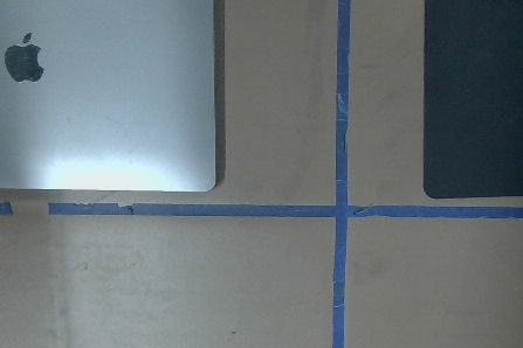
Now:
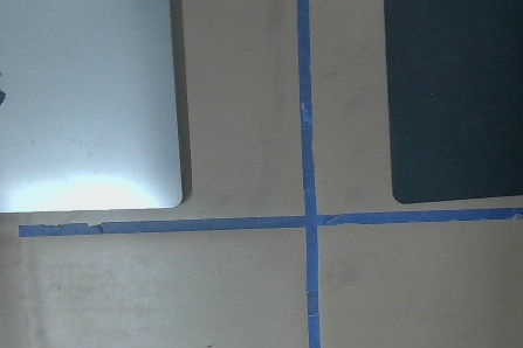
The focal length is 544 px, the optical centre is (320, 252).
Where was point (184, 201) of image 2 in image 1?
[216, 185]
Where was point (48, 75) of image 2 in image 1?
[88, 53]
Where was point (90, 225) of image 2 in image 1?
[121, 206]
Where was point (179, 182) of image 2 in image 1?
[213, 167]
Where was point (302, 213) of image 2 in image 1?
[333, 203]
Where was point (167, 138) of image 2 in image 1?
[204, 122]
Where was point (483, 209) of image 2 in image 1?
[512, 207]
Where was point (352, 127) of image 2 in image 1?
[387, 120]
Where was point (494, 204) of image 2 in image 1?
[522, 203]
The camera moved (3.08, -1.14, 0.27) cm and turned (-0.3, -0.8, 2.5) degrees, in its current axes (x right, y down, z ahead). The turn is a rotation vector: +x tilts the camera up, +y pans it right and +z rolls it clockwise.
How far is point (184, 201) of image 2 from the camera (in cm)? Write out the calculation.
Match in image 1: (216, 185)
Lens distortion: small
Corrected for the turn = (216, 185) rotated by (0.3, 0.8, -2.5) degrees = (221, 187)
Shift in x = 221 - 184 = 37 px
Pixels from centre = 221 - 320 = -99 px
Depth = (focal length × move right - pixels from centre × move ahead) / shift = (544 × 3.08 - (-99) × 0.27) / 37 = (1675.52 - (-26.73)) / 37 = 1702.25 / 37 = 46.0 cm
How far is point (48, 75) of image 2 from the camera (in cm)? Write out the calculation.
Match in image 1: (88, 53)
Lens distortion: small
Corrected for the turn = (88, 53) rotated by (0.3, 0.8, -2.5) degrees = (88, 61)
Shift in x = 88 - 48 = 40 px
Pixels from centre = 88 - 320 = -232 px
Depth = (focal length × move right - pixels from centre × move ahead) / shift = (544 × 3.08 - (-232) × 0.27) / 40 = (1675.52 - (-62.64)) / 40 = 1738.16 / 40 = 43.5 cm
